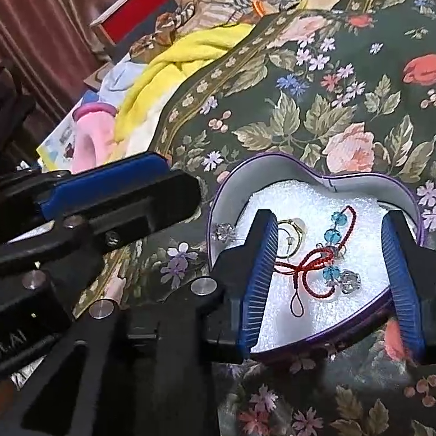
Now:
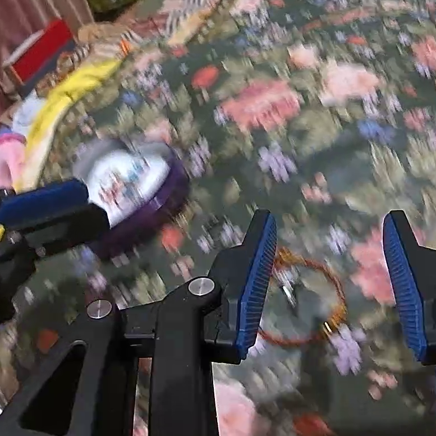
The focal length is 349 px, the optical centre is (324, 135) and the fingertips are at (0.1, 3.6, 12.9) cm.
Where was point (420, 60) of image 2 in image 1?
out of view
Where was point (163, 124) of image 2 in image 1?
[353, 128]
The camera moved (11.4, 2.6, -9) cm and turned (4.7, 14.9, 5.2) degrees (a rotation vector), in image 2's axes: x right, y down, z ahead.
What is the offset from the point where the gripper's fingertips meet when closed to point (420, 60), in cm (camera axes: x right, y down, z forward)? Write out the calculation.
In image 1: out of view, so can't triangulate
Estimated depth ~ 34.3 cm
Right of the camera ~ 9.8 cm
Down from the camera ~ -7.7 cm
From the fingertips = (right, down, depth) - fingertips = (9.8, -7.7, 34.3) - (0.1, 3.6, 12.9) = (9.7, -11.3, 21.4) cm
Between the fingers? no
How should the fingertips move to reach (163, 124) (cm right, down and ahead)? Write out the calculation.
In image 1: (353, 128)
Lens distortion: too large to triangulate
Estimated depth ~ 29.5 cm
Right of the camera ~ -14.8 cm
Down from the camera ~ -1.0 cm
From the fingertips = (right, down, depth) - fingertips = (-14.8, -1.0, 29.5) - (0.1, 3.6, 12.9) = (-14.9, -4.6, 16.6) cm
Between the fingers? no
